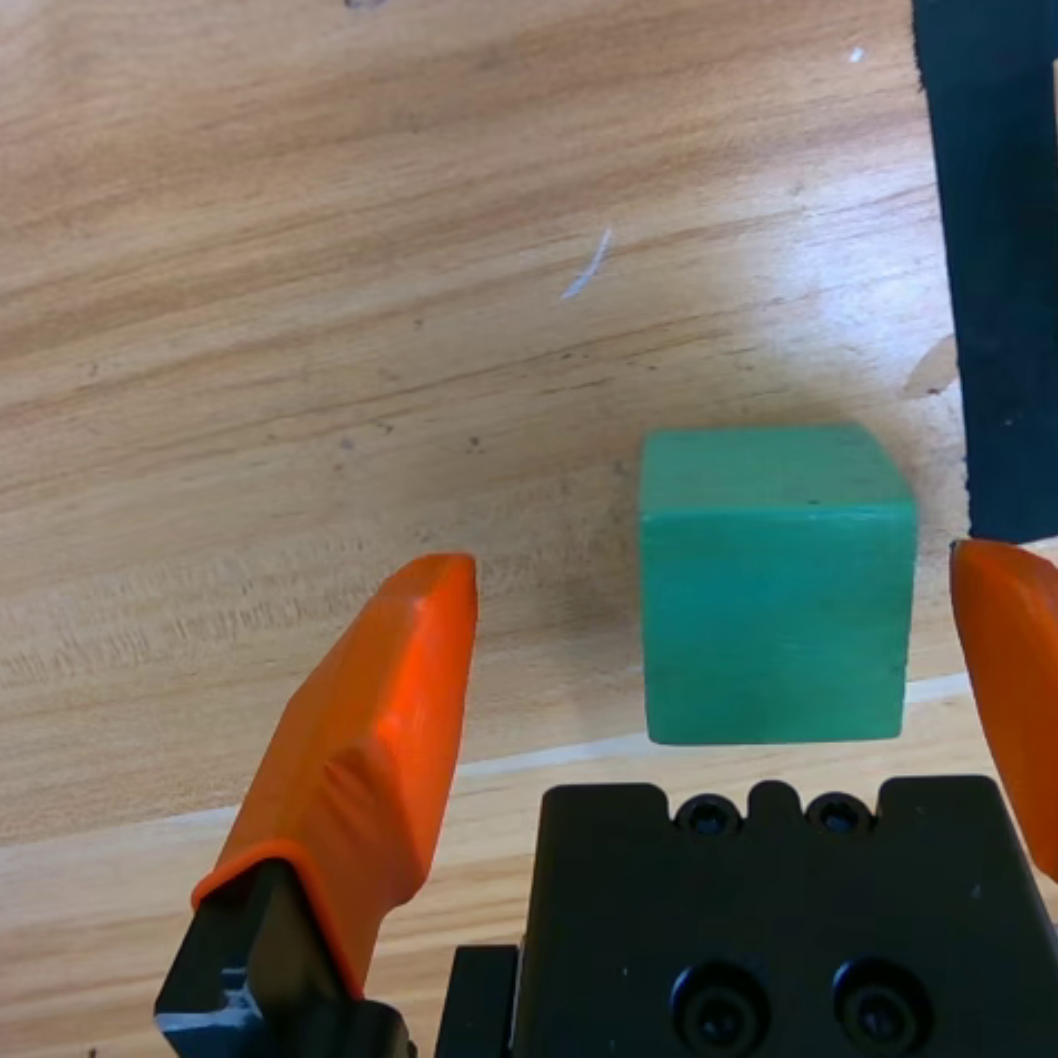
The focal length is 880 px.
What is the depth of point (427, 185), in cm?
14.5
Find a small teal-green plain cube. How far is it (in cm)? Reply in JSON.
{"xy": [779, 581], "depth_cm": 12.7}
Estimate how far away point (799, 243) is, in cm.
14.7
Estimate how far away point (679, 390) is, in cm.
15.8
